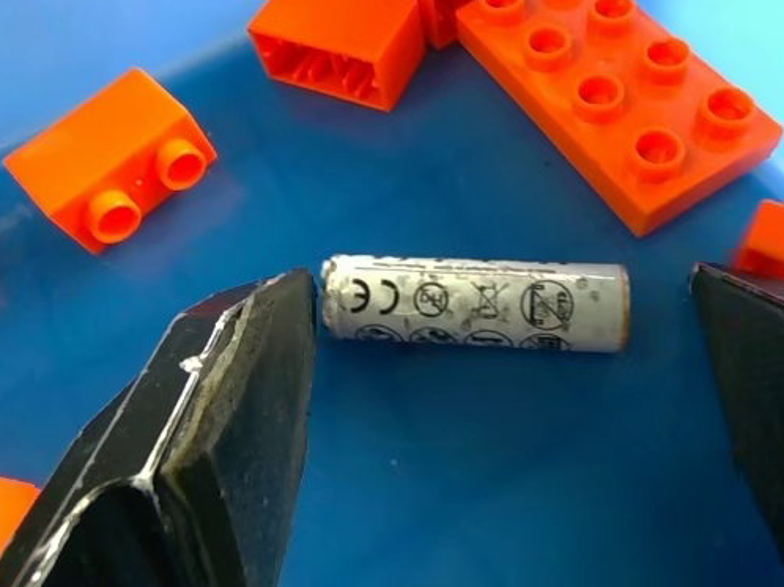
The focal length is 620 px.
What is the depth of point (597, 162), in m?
0.10
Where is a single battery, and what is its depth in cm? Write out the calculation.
Pixel: (474, 306)
Opposite edges: (322, 298), (629, 309)
Size in pixels = sqrt((629 - 322)^2 + (309 - 298)^2) = 307 px
True size ≈ 4.6 cm
Distance from the camera = focal length * true size / size in pixels = 620 * 4.6 / 307 = 9.3 cm
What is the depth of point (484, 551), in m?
0.09
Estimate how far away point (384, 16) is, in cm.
11.8
